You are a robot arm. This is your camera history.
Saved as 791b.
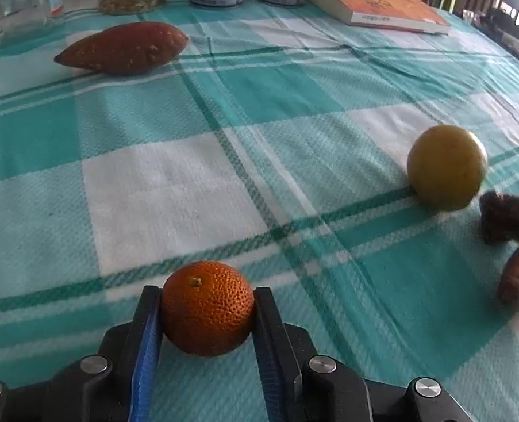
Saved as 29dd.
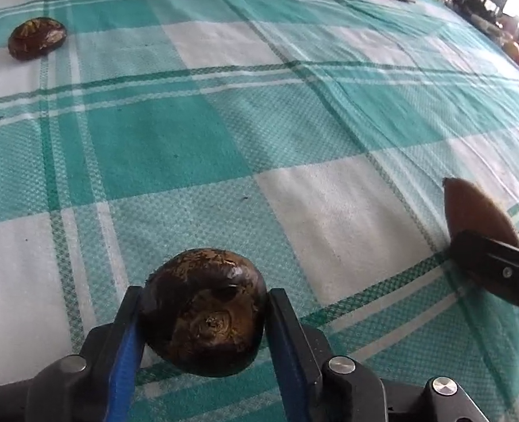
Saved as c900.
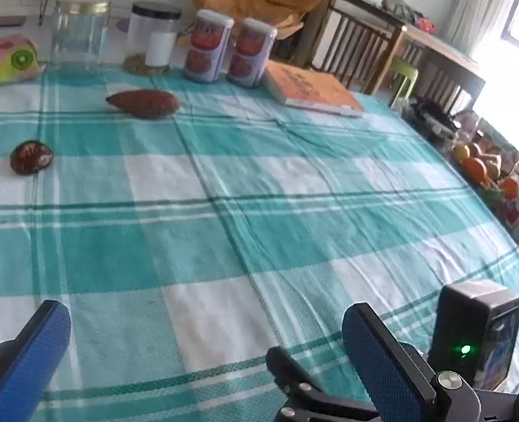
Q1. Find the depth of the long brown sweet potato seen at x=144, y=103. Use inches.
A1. About 17 in.

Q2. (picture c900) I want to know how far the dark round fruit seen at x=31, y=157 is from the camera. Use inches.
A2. About 12 in.

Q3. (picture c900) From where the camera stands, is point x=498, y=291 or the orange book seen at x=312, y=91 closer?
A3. Point x=498, y=291.

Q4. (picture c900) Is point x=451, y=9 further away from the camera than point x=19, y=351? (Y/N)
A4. Y.

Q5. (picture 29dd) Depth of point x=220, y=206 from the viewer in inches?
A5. About 6 in.

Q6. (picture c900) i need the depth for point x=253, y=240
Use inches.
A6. About 14 in.

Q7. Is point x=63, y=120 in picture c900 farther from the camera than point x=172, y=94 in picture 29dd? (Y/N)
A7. Y.

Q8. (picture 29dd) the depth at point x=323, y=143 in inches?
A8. About 8 in.

